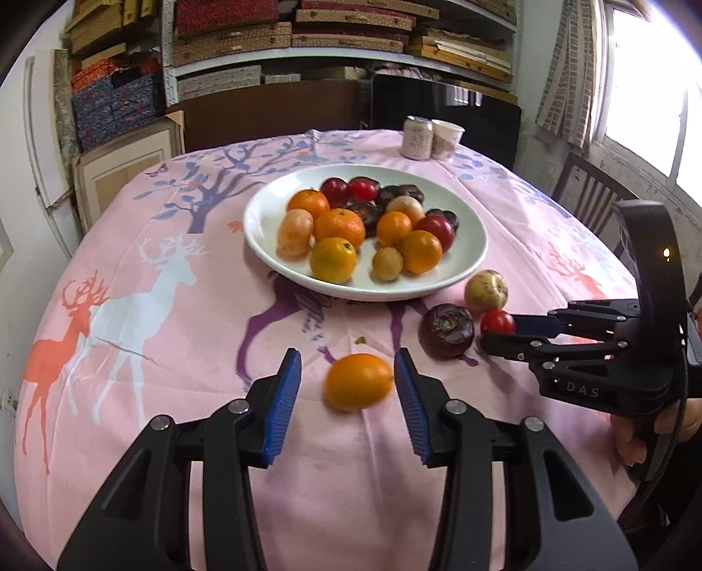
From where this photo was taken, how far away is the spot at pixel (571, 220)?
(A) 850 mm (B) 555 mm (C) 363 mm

C

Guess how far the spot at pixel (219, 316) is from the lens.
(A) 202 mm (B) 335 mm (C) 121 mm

A

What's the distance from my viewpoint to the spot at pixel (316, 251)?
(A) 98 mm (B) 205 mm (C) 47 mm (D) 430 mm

B

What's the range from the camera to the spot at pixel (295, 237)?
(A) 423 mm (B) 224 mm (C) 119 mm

B

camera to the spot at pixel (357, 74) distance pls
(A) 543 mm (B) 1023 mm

B

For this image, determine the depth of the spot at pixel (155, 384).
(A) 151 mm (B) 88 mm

A

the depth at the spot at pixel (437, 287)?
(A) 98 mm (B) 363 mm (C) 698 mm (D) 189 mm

D

